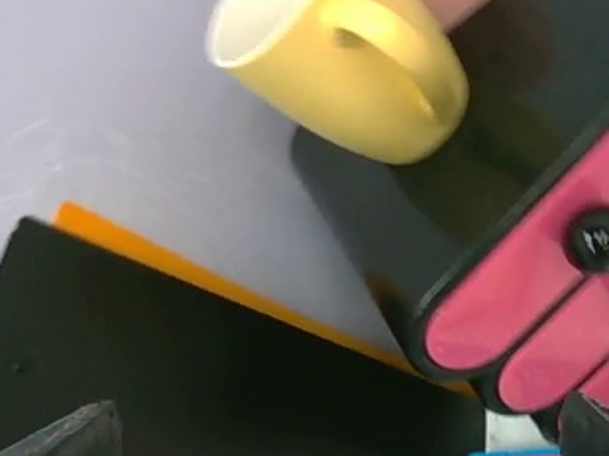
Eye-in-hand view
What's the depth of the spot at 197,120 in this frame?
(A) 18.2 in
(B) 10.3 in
A
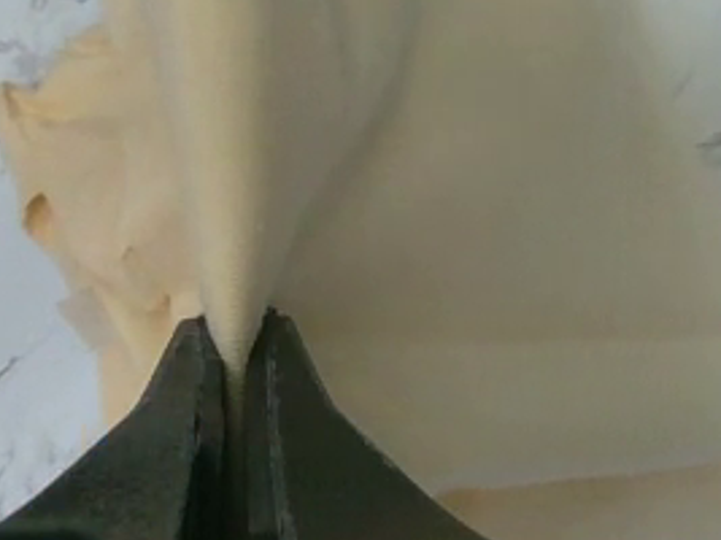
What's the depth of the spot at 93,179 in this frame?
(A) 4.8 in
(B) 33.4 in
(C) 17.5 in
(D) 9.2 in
C
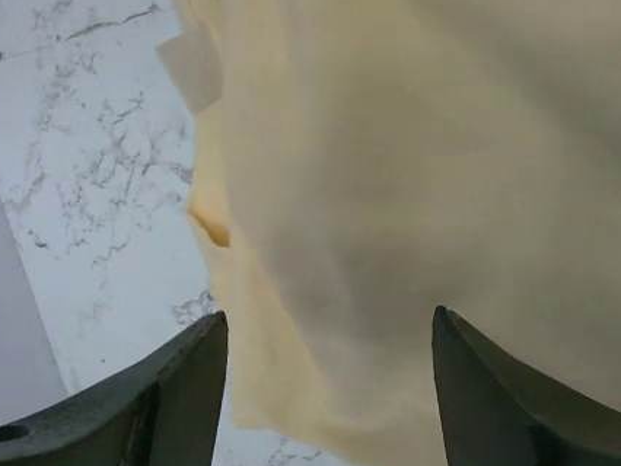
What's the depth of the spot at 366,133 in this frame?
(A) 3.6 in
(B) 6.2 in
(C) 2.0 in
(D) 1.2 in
B
